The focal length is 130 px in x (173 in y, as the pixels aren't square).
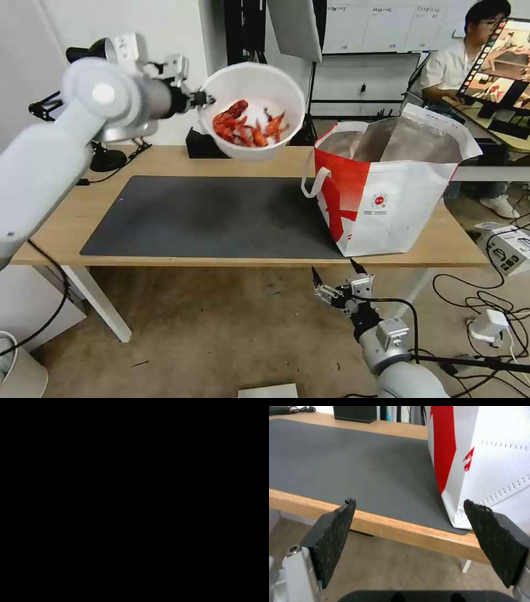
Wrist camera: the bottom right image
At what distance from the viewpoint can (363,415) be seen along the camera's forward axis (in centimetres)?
68.0

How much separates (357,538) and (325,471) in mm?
943

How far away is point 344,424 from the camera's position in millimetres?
651

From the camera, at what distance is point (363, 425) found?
0.66 meters

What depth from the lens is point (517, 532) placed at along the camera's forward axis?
8.1 cm

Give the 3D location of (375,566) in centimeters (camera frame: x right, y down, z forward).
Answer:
(-19.4, 36.8, 104.0)

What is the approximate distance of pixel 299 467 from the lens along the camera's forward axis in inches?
12.84

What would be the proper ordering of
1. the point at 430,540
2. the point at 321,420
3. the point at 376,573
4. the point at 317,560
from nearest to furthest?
the point at 317,560, the point at 430,540, the point at 321,420, the point at 376,573

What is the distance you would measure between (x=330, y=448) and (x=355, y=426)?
10.33 inches

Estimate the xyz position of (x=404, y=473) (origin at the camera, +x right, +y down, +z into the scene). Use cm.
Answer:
(1.3, -6.0, 34.4)

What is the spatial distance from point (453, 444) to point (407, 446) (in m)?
0.30

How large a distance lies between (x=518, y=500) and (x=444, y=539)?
0.12 metres

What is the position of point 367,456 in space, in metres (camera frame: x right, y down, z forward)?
(-0.097, -0.105, 0.392)

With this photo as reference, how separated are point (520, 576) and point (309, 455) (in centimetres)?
46.3

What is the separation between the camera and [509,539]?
8.1 cm

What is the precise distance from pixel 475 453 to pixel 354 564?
3.482 ft

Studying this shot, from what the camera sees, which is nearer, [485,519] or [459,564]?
[485,519]

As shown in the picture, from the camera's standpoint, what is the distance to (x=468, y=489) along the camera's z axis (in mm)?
197

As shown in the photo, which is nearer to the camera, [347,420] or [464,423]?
[464,423]

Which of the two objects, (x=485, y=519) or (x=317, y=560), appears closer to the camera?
(x=317, y=560)

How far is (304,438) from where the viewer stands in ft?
1.52

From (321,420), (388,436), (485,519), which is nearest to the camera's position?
(485,519)

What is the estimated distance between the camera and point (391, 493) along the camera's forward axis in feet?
0.93
